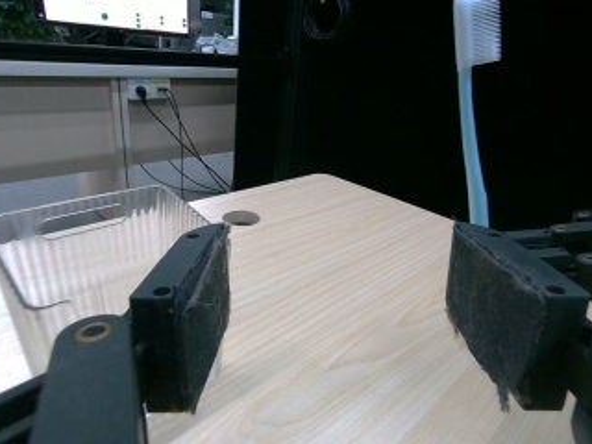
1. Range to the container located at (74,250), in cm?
26.9
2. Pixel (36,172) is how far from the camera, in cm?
141.0
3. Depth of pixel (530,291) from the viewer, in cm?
6.9
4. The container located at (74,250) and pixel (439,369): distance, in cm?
27.7
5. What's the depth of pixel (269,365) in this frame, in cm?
29.9
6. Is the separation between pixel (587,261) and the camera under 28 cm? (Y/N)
Y
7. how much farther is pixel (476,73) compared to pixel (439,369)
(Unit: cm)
73.7
